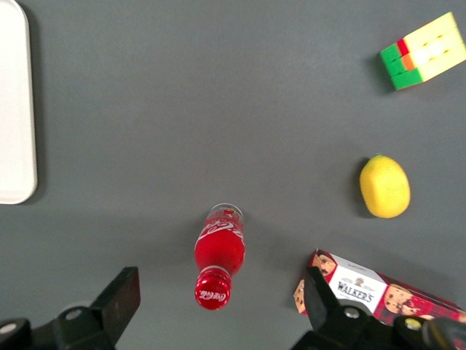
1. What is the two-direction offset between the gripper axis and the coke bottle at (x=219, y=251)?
Left: 0.007m / down: 0.033m
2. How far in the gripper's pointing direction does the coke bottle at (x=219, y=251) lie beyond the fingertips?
About 0.107m
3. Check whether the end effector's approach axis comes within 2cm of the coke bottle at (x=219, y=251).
No
